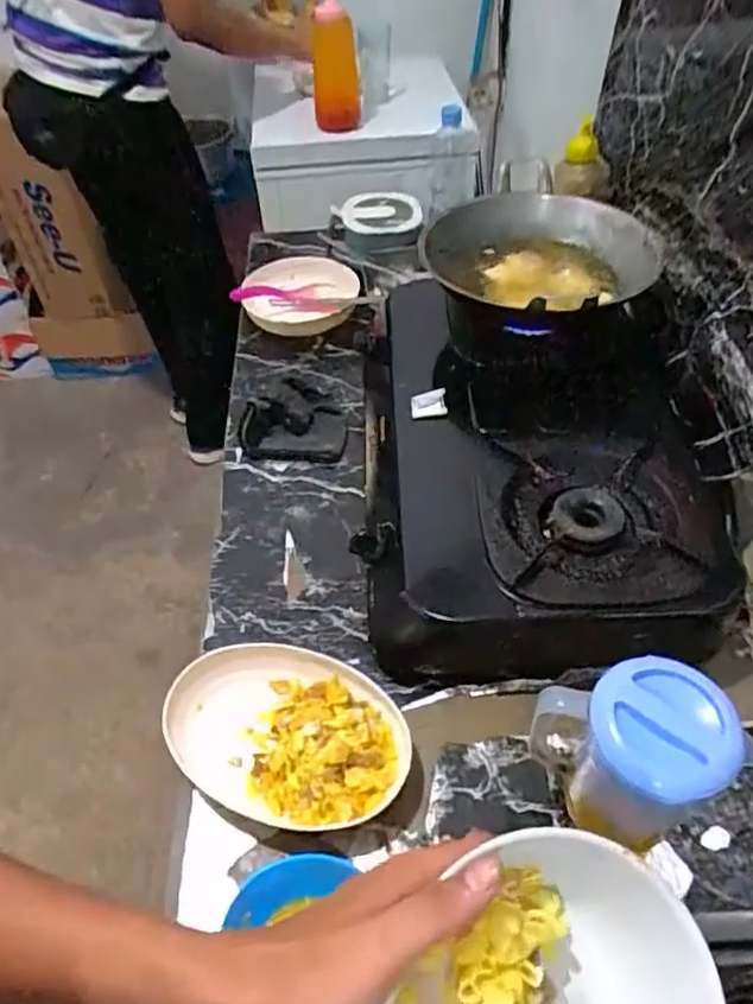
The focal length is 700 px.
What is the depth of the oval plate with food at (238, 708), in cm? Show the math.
Endpoints: (162, 736), (410, 736)
Actual size: about 23.7 cm
Apparent size = 410 - 162 = 248 px
Distance from the camera = focal length * actual size / apparent size = 700 * 23.7 / 248 = 66.9 cm
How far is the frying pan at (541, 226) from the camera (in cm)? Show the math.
Endpoints: (420, 254), (663, 244)
Actual size: about 32.4 cm
Apparent size = sqrt((663 - 420)^2 + (254 - 244)^2) = 243 px
Distance from the camera = focal length * actual size / apparent size = 700 * 32.4 / 243 = 93.3 cm
